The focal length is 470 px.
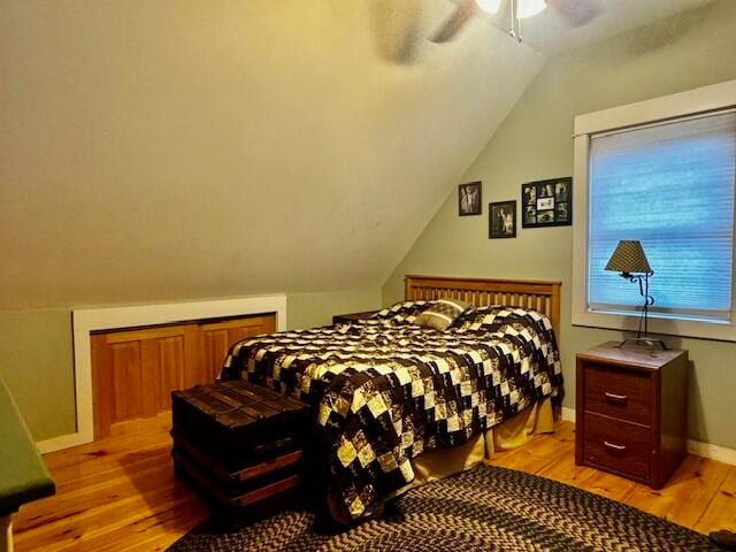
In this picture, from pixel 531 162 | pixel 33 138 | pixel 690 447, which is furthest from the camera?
pixel 531 162

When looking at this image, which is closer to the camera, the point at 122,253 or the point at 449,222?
the point at 122,253

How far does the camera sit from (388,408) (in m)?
2.17

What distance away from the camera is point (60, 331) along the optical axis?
2916 millimetres

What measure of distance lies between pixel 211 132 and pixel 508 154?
7.28ft

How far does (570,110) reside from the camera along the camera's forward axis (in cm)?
326

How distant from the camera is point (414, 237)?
4367 millimetres

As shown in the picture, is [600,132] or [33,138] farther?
[600,132]

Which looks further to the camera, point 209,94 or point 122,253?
point 122,253

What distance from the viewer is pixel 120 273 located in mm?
2959

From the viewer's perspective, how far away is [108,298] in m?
3.09

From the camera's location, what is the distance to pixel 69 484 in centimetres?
246

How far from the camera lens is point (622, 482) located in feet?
7.97

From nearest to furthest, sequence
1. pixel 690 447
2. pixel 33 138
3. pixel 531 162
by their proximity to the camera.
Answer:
pixel 33 138 → pixel 690 447 → pixel 531 162

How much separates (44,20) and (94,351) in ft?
6.61

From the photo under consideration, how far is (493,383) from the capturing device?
268cm

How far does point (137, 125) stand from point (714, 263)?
10.5 ft

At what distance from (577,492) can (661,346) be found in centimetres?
106

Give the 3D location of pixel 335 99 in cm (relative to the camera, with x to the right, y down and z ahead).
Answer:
(-19, -103, 276)

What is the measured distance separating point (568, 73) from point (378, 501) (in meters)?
2.99

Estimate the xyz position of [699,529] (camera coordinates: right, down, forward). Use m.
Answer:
(1.42, 1.08, 2.02)

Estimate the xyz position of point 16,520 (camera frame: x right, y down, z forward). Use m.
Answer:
(-1.58, 1.10, 2.12)

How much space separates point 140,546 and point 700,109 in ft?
11.6
